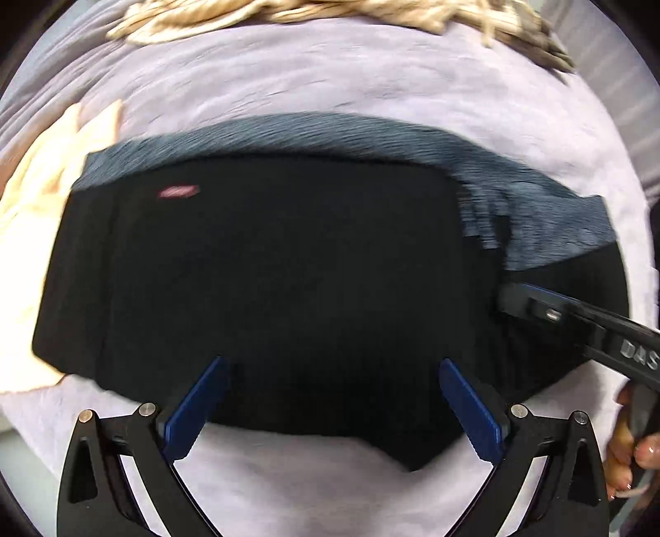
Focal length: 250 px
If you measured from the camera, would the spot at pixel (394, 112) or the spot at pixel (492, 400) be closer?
The spot at pixel (492, 400)

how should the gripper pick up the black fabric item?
pinch a fold of the cloth gently between the jaws and lift slowly so it doesn't snag or drag other things along.

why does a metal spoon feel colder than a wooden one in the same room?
metal conducts heat away from your hand faster than wood does, so it feels colder even at the same temperature.

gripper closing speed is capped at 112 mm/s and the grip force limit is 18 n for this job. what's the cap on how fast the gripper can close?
the gripper's closing speed is capped at 112 mm/s.

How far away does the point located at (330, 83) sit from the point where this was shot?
0.165 m

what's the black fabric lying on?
a pale lavender-grey cloth

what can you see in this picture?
a black piece of fabric with a grey-blue edge, a pale lavender-grey cloth, a peach cloth, a cream bundled fabric, gripper jaws, another black tool and some fingers.

